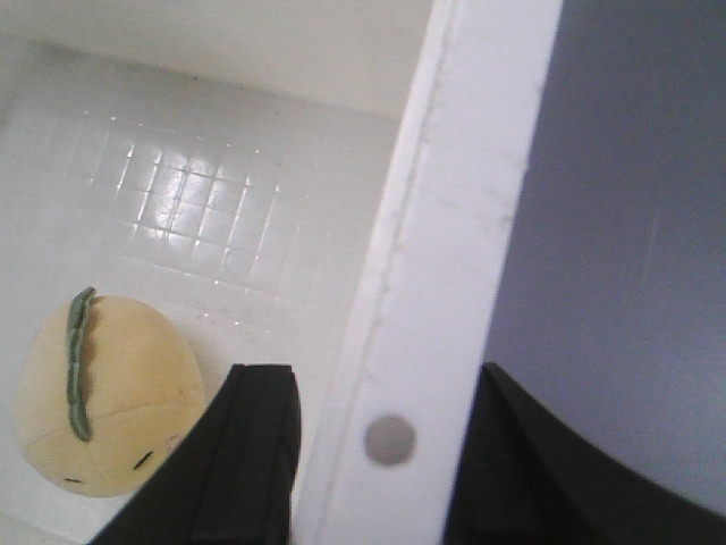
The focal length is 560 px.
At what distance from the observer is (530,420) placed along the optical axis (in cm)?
8.8

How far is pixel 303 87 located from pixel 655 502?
0.895ft

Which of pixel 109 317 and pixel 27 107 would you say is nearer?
pixel 109 317

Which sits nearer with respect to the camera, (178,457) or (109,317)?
(178,457)

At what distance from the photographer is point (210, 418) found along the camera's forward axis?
0.091m

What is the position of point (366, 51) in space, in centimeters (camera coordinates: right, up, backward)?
(0.2, 9.1, -25.4)

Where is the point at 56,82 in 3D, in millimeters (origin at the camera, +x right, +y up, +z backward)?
(-186, 104, -343)

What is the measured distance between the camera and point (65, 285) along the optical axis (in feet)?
1.042

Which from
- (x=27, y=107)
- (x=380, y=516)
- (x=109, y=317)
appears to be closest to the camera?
(x=380, y=516)

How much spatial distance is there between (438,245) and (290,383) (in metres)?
0.043

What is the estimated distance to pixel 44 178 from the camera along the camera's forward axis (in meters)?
0.333

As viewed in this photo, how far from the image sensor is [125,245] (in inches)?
12.68

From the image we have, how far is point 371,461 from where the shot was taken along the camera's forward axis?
0.221 feet

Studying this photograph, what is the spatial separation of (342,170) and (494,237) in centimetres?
24.1

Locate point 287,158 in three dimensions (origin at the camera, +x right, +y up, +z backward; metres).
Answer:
(-0.042, 0.054, -0.316)

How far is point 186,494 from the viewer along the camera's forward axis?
73 millimetres

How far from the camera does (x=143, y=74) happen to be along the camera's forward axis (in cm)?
33.6

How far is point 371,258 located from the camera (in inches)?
2.99

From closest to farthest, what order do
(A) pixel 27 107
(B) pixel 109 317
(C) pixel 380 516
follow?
(C) pixel 380 516 → (B) pixel 109 317 → (A) pixel 27 107

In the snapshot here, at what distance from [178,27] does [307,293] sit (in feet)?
0.489

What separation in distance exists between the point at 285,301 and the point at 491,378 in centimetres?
21.0
